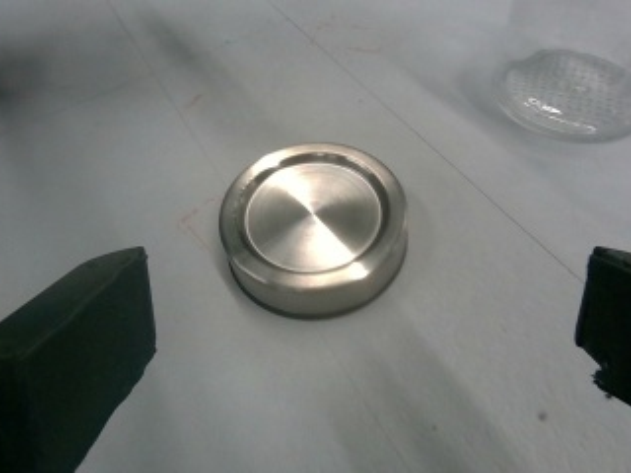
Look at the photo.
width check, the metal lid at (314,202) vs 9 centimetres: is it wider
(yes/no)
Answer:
No
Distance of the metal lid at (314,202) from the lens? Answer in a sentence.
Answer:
The distance from the camera to the metal lid at (314,202) is 16.6 centimetres.
